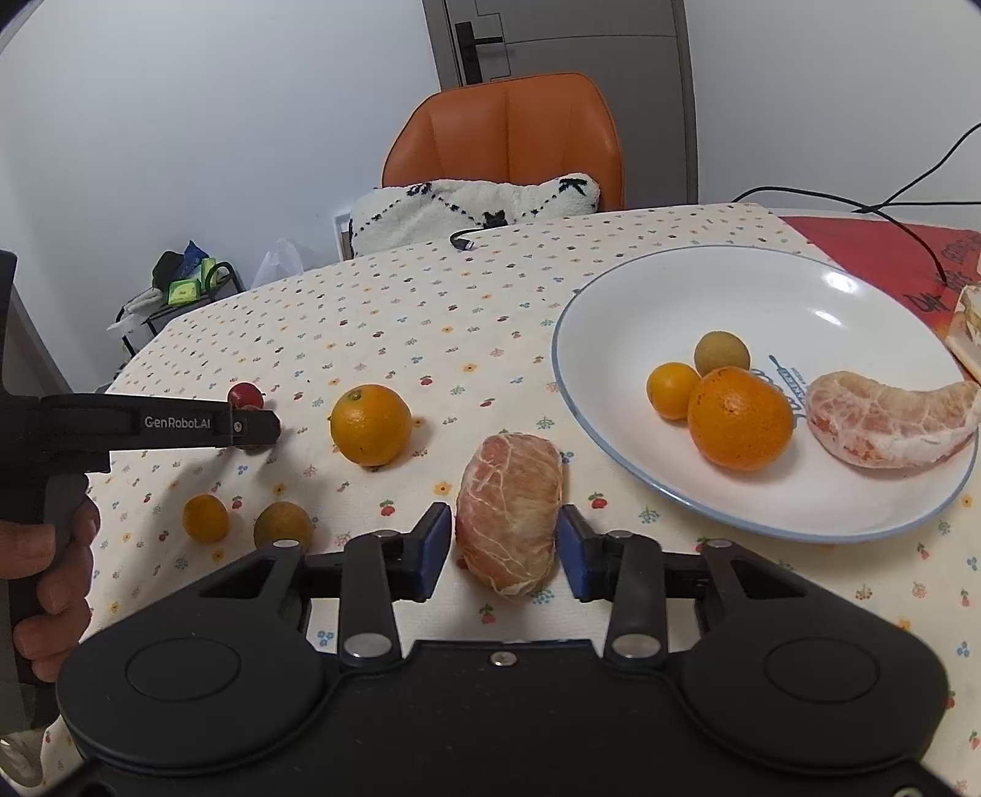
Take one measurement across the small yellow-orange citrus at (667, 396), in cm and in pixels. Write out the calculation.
Physical size ~ 2.5 cm
Endpoints: (660, 416), (681, 362)
Size in the image = sqrt((681 - 660)**2 + (416 - 362)**2) = 58 px
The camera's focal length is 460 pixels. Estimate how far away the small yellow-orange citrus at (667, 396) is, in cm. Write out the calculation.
Depth = focal length * physical size / size in the image = 460 * 2.5 / 58 = 19.8 cm
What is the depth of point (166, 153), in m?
1.27
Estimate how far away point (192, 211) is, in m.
1.46
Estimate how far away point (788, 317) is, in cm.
23.1
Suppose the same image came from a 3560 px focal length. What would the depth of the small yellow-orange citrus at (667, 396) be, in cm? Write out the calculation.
Depth = focal length * physical size / size in the image = 3560 * 2.5 / 58 = 153.4 cm
